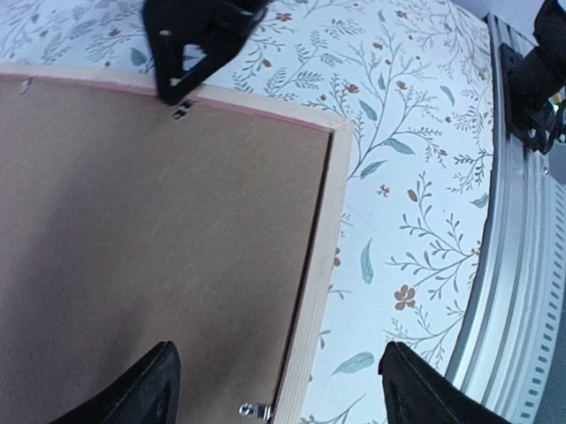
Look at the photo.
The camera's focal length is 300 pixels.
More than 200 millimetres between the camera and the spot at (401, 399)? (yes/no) No.
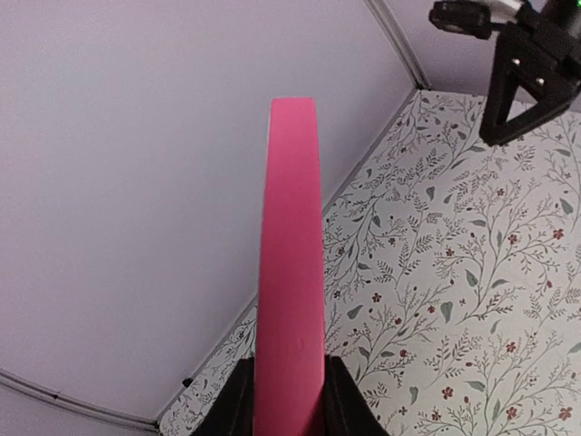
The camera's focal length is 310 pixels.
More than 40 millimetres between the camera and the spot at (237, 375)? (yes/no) Yes.
